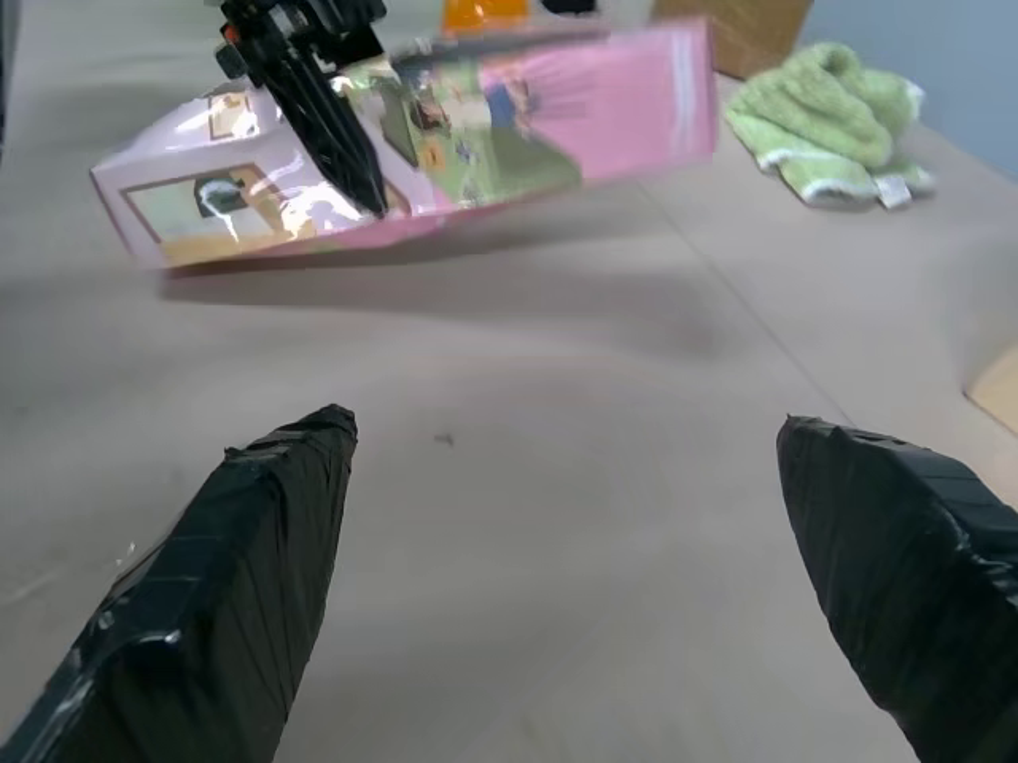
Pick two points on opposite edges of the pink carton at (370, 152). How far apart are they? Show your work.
True span ≈ 29.1 cm
Edge pixels: (103, 200), (714, 92)
Span in the image = √((714 - 103)² + (200 - 92)²) = 620 px
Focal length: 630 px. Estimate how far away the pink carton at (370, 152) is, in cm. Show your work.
Distance from the camera = focal length · true span / span in the image = 630 · 29.1 / 620 = 29.6 cm
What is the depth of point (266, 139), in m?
0.288
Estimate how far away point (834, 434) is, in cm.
8.6
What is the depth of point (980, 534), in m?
0.061
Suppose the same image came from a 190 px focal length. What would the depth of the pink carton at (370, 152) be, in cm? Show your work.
Distance from the camera = focal length · true span / span in the image = 190 · 29.1 / 620 = 8.9 cm
